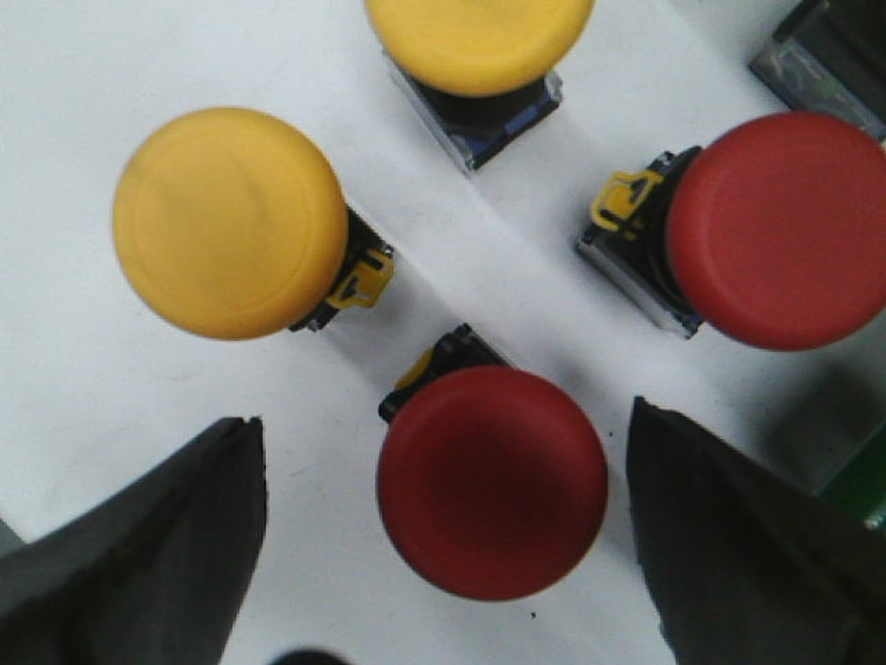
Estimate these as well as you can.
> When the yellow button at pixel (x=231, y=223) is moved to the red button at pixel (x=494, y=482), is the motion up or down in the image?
Down
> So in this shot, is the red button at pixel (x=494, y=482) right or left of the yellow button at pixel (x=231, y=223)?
Right
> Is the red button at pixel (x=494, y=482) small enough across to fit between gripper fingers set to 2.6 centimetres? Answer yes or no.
No
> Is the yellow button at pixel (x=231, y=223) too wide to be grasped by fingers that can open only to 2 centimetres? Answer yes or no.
Yes
